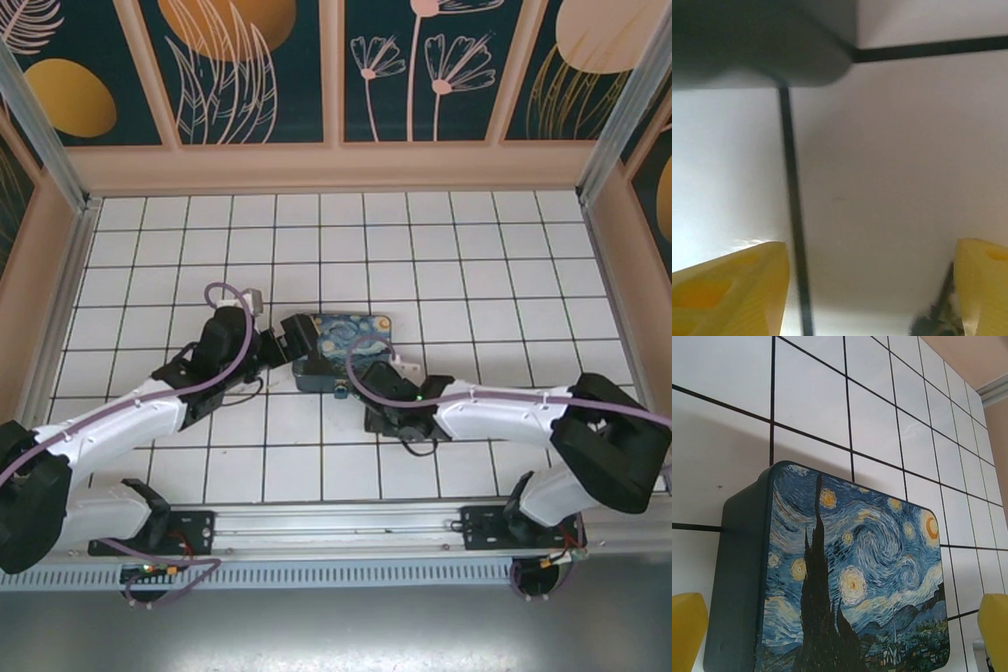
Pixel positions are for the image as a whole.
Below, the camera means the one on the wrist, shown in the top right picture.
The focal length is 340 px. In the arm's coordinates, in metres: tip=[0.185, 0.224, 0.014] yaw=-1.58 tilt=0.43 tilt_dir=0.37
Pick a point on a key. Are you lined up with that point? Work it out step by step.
Key: pixel (934, 314)
Where the gripper would land: (874, 248)
Offset right in the image ≈ 0.017 m
Offset up in the image ≈ -0.019 m
Image right, in the arm's axes = (cos(yaw), sin(yaw)) = (cos(-1.58), sin(-1.58)) = (-0.009, -1.000)
Image up, in the arm's axes = (-sin(yaw), cos(yaw)) = (1.000, -0.009)
Move = offset right * image right + offset up * image up = 0.017 * (-0.009, -1.000) + (-0.019) * (1.000, -0.009) = (-0.019, -0.017) m
New position = tip + move = (0.185, 0.224) + (-0.019, -0.017) = (0.166, 0.207) m
Distance to move = sqrt((-0.019)^2 + (-0.017)^2) = 0.025 m
Lined up (within 0.02 m)? 0.025 >= 0.02, so no
